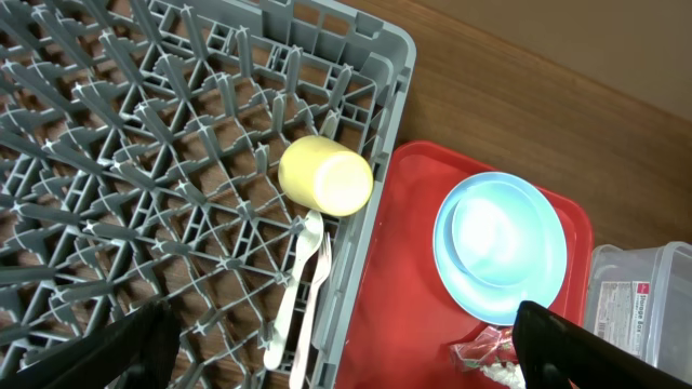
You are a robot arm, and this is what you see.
Say whether the light blue plate at (489, 302) is less than 0.2 meters from the pincer tips.
a. No
b. Yes
a
Say whether the red wrapper at (487, 351) is less than 0.2 meters from the pincer tips.
a. No
b. Yes
a
Say whether the yellow cup at (325, 173) is less than 0.4 meters from the pincer tips.
a. Yes
b. No
a
